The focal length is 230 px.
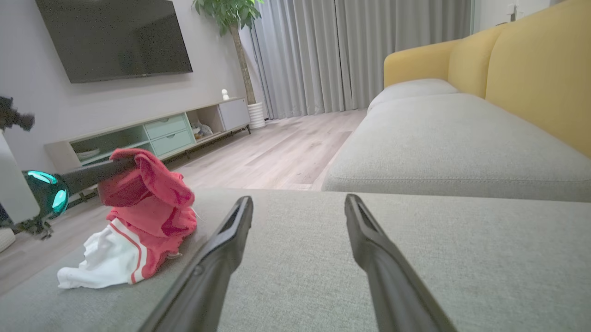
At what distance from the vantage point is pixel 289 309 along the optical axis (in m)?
0.196

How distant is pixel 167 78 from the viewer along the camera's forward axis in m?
2.434

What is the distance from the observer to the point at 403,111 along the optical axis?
0.930m

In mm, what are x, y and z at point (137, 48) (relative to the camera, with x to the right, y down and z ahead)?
(-1475, -1277, 2065)

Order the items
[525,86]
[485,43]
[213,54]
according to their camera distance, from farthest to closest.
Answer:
[213,54]
[485,43]
[525,86]

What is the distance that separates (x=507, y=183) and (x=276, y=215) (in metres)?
0.432

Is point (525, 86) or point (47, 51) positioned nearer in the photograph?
point (525, 86)

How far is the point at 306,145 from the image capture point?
2130 mm

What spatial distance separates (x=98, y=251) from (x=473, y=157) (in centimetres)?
69.2

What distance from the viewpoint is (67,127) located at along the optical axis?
1.710m

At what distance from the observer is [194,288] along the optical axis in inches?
2.56

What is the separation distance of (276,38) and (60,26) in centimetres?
269.9

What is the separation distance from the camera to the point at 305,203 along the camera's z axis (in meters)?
0.372

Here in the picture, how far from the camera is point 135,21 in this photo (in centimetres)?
203.2

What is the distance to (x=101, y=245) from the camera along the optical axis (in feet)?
1.072

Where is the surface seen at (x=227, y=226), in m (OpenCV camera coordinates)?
(-0.027, 0.017, 0.092)

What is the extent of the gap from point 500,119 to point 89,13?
2.757 m

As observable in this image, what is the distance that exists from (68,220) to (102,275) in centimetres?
183.5

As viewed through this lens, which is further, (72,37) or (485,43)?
(72,37)

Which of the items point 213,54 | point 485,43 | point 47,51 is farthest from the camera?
point 213,54

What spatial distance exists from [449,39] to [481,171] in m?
3.298

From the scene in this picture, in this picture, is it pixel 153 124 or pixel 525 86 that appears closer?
pixel 525 86

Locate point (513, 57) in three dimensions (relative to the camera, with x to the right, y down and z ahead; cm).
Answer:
(86.6, -51.0, 86.3)
